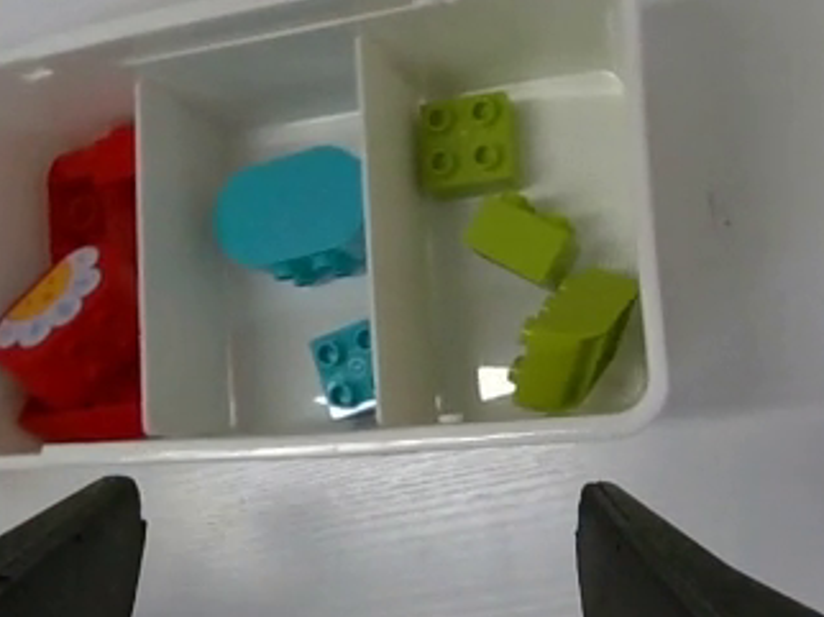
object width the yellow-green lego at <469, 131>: 3.6 cm.
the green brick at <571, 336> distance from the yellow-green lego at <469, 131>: 9.1 cm.
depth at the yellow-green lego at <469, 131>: 35.5 cm.
